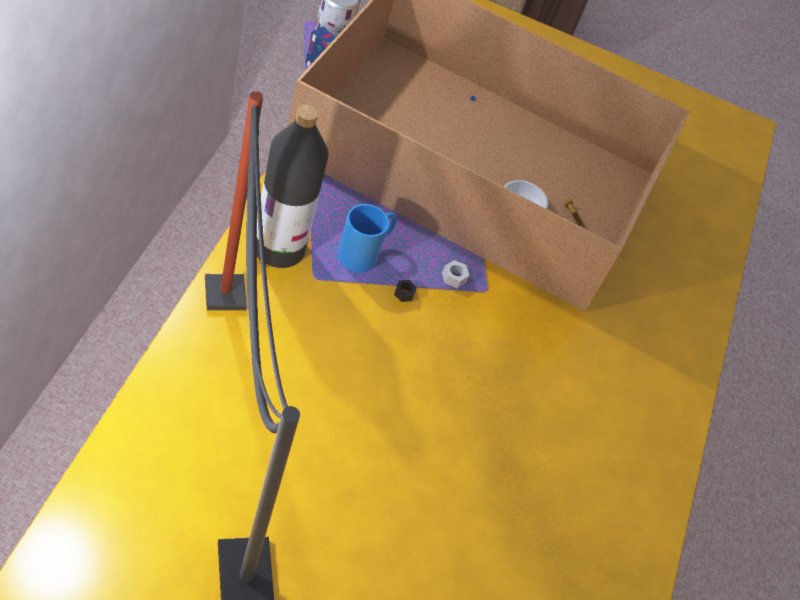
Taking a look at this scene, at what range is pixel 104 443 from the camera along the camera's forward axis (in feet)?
5.152

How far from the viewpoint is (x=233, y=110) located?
9.961 ft

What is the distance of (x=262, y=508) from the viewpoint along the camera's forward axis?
1.309 m

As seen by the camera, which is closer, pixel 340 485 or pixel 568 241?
pixel 340 485

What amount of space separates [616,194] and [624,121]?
0.138m

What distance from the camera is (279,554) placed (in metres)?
1.529

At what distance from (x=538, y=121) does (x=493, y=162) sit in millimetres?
163

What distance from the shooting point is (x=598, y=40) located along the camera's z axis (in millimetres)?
3577

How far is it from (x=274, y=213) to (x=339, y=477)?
0.419 m

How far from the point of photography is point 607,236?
2023mm

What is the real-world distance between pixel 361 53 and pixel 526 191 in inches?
16.41

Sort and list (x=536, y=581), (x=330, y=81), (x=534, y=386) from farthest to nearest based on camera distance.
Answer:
1. (x=330, y=81)
2. (x=534, y=386)
3. (x=536, y=581)

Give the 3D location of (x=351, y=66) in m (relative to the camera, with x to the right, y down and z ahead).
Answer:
(-0.091, -0.440, 2.100)

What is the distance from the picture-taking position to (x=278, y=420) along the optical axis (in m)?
1.653

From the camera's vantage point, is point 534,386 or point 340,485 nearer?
point 340,485

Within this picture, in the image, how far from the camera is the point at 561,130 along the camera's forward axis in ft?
7.110

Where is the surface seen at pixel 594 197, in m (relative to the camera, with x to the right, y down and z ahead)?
(0.363, -0.191, 2.076)

